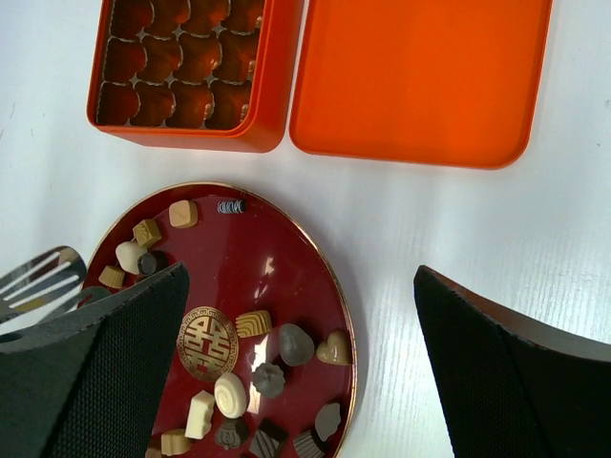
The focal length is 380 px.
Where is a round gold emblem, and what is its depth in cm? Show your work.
Position in the image: (206, 343)
Opposite edges: (207, 307), (207, 381)
Size in the image = 381 - 307 = 74 px
True size ≈ 6.8 cm
Distance = focal length × true size / size in the image = 380 × 6.8 / 74 = 34.9 cm
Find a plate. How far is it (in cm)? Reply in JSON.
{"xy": [251, 260], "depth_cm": 33.9}
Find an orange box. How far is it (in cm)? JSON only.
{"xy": [158, 61], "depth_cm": 34.6}
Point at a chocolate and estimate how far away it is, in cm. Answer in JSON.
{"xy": [270, 438], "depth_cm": 30.5}
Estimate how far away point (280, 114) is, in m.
0.323
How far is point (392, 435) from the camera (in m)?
0.288
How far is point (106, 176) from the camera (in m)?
0.417
